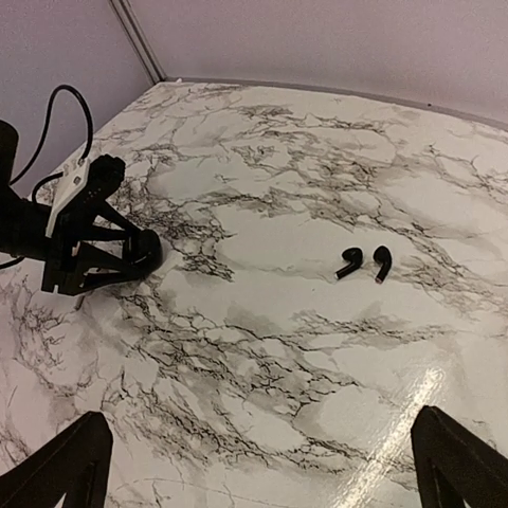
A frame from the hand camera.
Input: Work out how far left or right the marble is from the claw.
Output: 0.4 cm left
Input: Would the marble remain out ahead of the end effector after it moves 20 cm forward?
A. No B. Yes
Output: A
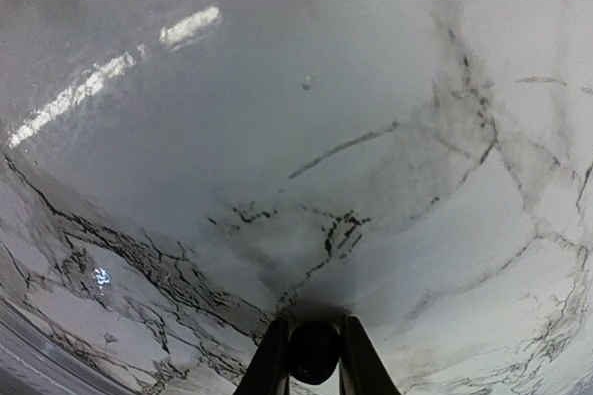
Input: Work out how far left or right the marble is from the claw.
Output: 1.0 cm right
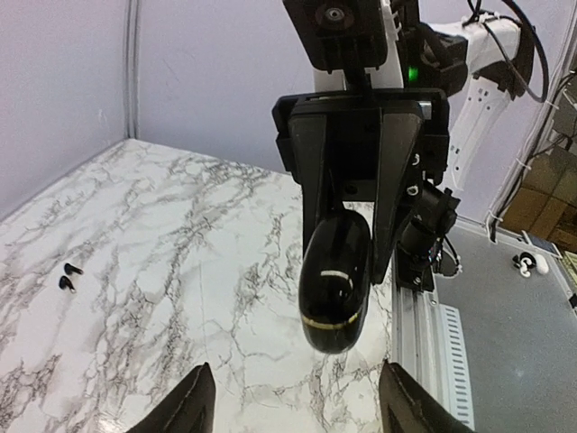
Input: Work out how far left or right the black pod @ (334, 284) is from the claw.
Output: 1.2 cm right
